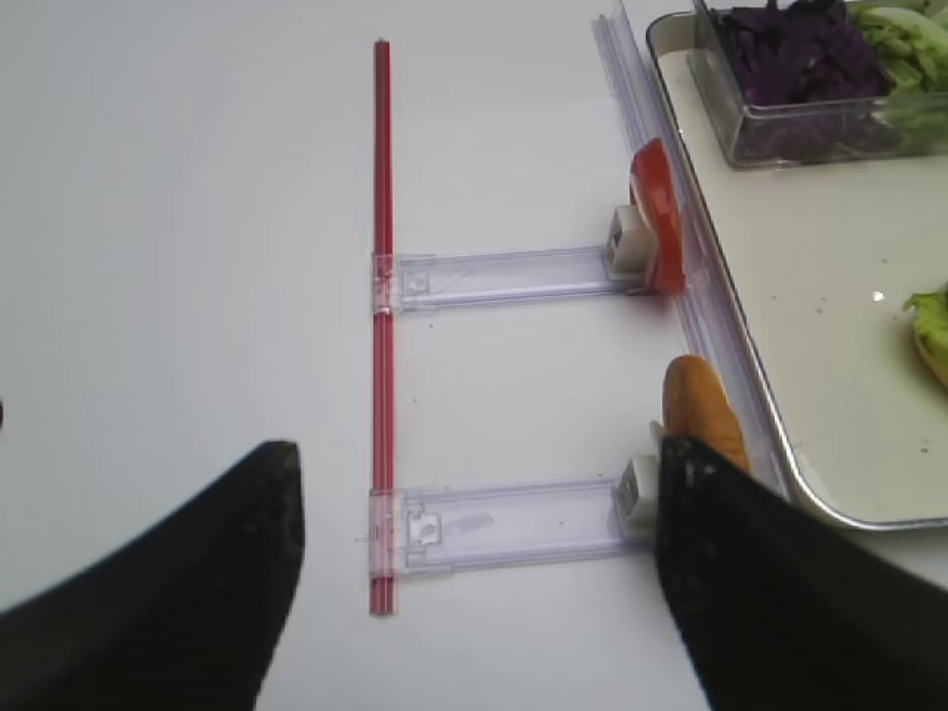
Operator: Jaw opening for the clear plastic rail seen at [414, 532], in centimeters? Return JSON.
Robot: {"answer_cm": 3.5}
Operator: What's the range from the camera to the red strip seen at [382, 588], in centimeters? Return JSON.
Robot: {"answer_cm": 31.9}
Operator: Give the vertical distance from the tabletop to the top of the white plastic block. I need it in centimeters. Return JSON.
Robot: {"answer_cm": 4.3}
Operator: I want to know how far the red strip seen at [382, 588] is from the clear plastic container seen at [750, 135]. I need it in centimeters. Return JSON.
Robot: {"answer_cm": 32.7}
